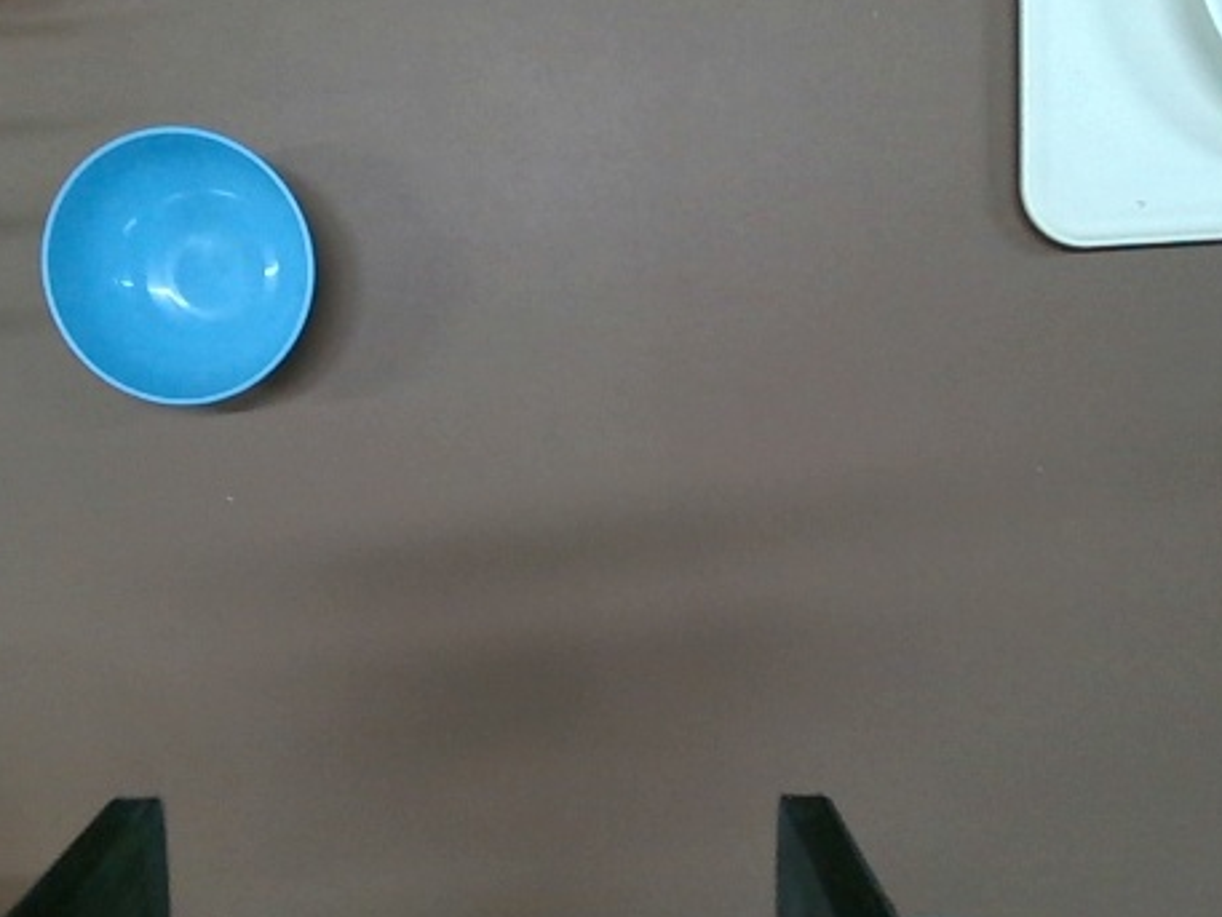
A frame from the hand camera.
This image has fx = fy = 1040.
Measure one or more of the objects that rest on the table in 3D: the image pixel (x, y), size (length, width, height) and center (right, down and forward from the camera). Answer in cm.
1. blue bowl: [180, 268]; [13.1, 12.4, 5.0]; [-21.4, -9.7, 51.4] cm

